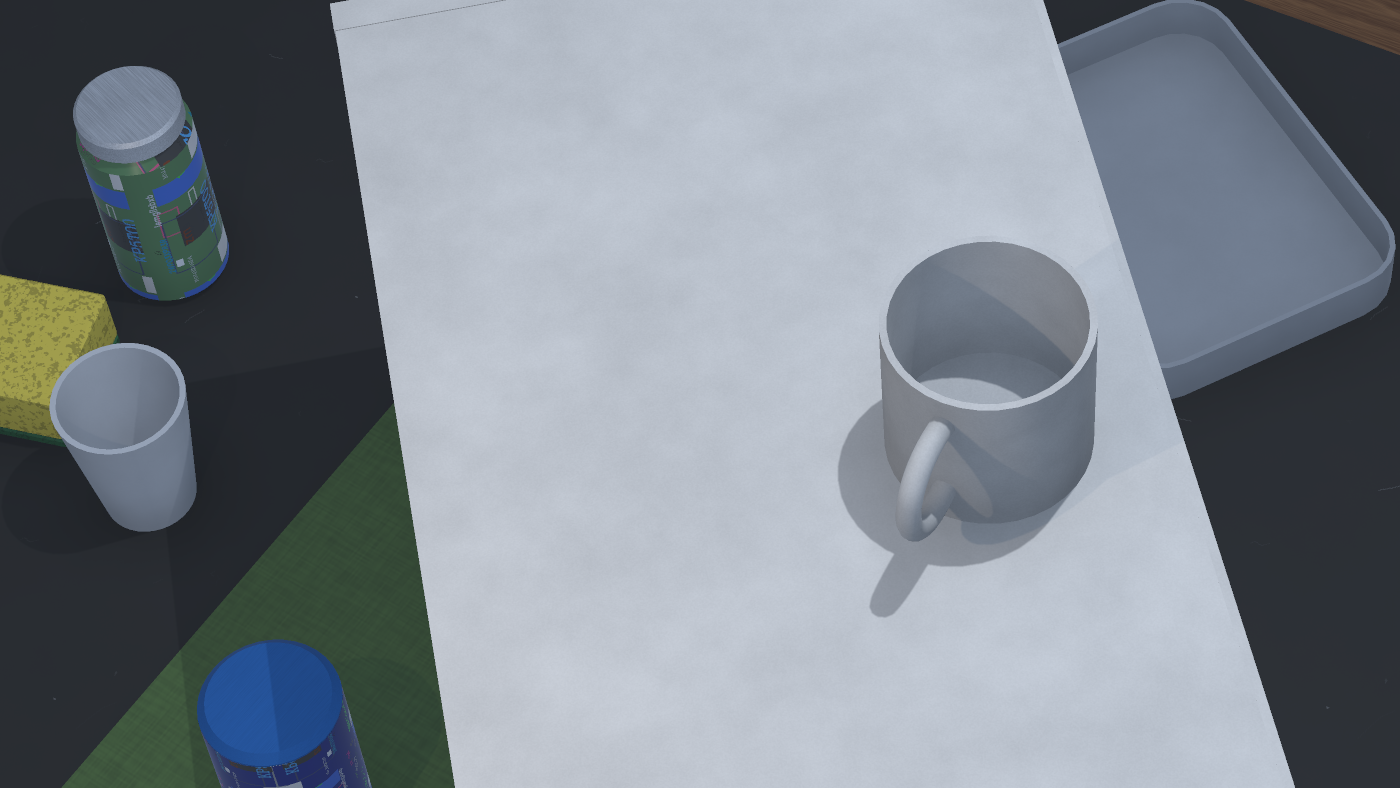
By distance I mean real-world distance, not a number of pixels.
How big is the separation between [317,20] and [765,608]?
72.3 cm

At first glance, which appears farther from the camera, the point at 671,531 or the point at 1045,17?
the point at 1045,17

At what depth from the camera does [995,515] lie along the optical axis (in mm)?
1395

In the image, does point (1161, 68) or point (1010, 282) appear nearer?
point (1010, 282)

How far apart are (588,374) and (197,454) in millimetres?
431

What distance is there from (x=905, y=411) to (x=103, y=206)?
613 mm

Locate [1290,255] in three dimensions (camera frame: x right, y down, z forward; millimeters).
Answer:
(308, -72, 1850)

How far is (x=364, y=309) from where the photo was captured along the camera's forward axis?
6.156 feet

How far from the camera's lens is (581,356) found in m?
1.46

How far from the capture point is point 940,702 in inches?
53.30

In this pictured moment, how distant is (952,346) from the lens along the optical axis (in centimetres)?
143.6

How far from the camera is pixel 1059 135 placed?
1512 mm

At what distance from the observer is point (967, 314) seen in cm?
142.1

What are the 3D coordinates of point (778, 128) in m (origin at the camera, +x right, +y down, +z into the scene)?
(0.034, -0.114, 1.526)

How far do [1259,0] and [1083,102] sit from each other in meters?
1.17

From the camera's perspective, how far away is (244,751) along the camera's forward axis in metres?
1.58
